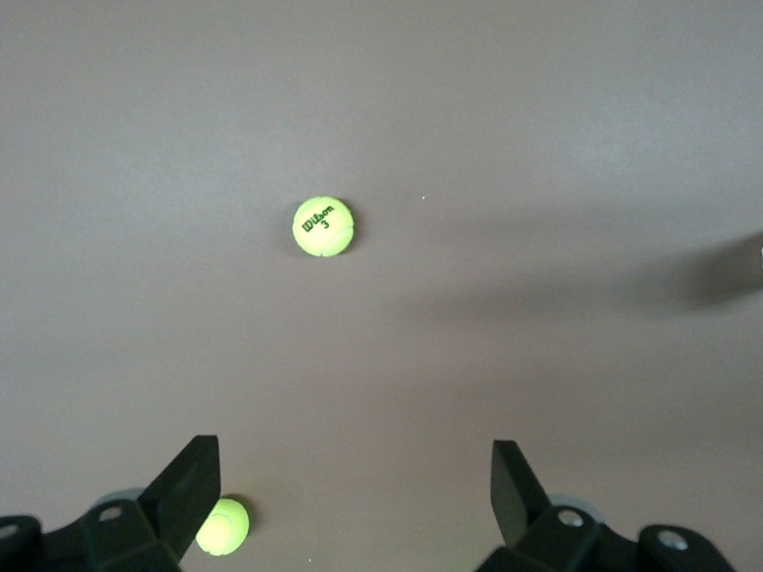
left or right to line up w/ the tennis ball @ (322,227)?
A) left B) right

A

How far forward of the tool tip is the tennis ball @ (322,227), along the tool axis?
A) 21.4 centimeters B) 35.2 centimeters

B

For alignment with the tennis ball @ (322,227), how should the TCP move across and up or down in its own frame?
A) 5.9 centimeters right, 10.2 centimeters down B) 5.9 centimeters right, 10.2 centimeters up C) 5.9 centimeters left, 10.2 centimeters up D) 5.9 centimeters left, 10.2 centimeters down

C

